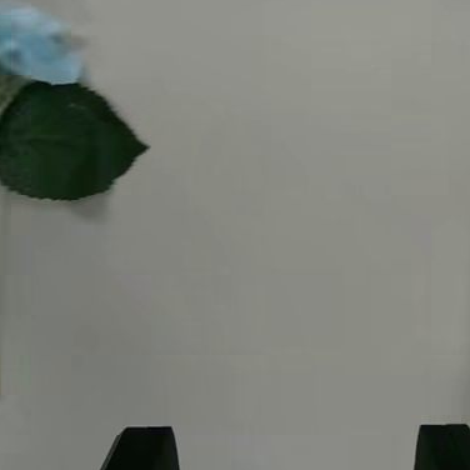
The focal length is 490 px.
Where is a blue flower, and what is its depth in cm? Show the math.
Location: (28, 45)
Opposite edges: (37, 10), (37, 80)
Size in pixels = 80 - 10 = 70 px
Physical size: about 4.8 cm
Distance = focal length * physical size / size in pixels = 490 * 4.8 / 70 = 33.6 cm
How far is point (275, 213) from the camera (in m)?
0.331
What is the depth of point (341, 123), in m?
0.315
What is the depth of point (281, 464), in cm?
34.8
